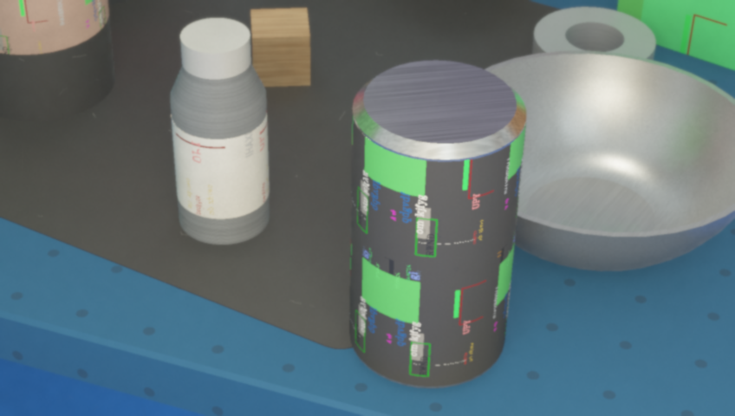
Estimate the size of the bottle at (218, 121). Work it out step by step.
Real size: about 10.5 cm
Endpoints: (213, 18), (226, 244)
Size in the image = sqrt((226 - 213)^2 + (244 - 18)^2) = 226 px
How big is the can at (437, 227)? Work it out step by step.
Real size: about 13.3 cm
Endpoints: (435, 388), (440, 61)
Size in the image = sqrt((440 - 435)^2 + (388 - 61)^2) = 327 px
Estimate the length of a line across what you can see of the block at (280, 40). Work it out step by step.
Real size: about 4.1 cm
Endpoints: (279, 8), (282, 84)
Size in the image = sqrt((282 - 279)^2 + (84 - 8)^2) = 76 px
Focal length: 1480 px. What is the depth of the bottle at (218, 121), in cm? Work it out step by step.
Depth = focal length * real size / size in the image = 1480 * 10.5 / 226 = 68.8 cm
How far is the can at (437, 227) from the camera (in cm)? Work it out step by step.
Depth = focal length * real size / size in the image = 1480 * 13.3 / 327 = 60.2 cm
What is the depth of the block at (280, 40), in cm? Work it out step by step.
Depth = focal length * real size / size in the image = 1480 * 4.1 / 76 = 79.8 cm
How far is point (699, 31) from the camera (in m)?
0.812
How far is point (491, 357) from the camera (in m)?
0.609
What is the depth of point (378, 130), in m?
0.544
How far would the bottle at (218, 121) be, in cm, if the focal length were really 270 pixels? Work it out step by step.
Depth = focal length * real size / size in the image = 270 * 10.5 / 226 = 12.5 cm
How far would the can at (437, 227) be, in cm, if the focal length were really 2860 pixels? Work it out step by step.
Depth = focal length * real size / size in the image = 2860 * 13.3 / 327 = 116.3 cm
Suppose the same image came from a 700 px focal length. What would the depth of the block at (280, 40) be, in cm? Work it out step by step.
Depth = focal length * real size / size in the image = 700 * 4.1 / 76 = 37.8 cm
